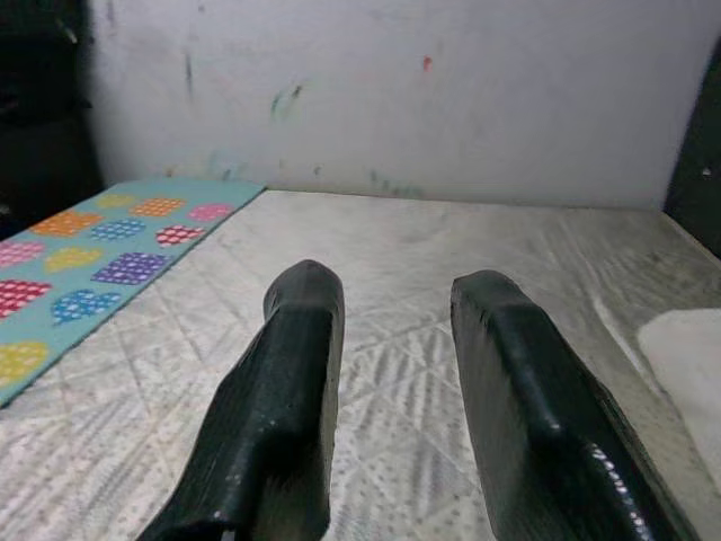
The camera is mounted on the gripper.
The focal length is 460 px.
The estimated depth of the spot at (x=624, y=371) from the camera is 72cm.
Between the spot at (x=152, y=269) and the spot at (x=629, y=393), the one closer to the camera is the spot at (x=629, y=393).
Looking at the spot at (x=462, y=311) and the spot at (x=444, y=20), what sits nearer the lens is the spot at (x=462, y=311).
The camera is separated from the spot at (x=206, y=23) by 132cm.
